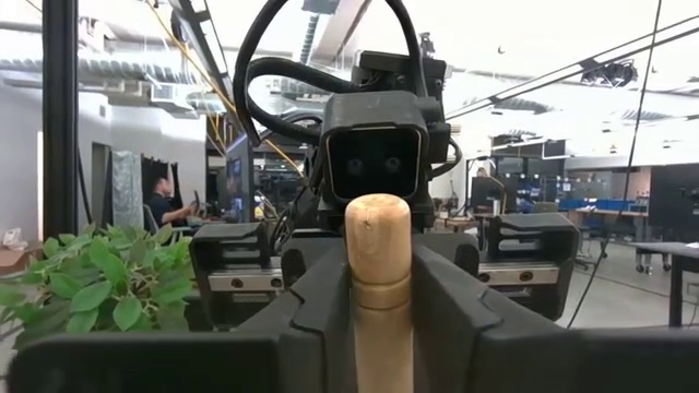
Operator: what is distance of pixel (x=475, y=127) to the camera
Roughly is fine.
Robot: 556 cm
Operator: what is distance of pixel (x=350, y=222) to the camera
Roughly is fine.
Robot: 9 cm
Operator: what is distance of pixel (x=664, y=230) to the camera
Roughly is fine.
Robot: 233 cm
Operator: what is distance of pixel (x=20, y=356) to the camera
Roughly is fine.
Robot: 3 cm
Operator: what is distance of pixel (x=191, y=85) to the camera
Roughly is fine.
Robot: 497 cm
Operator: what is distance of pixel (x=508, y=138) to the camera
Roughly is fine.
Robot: 549 cm
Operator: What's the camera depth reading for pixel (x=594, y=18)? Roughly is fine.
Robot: 356 cm
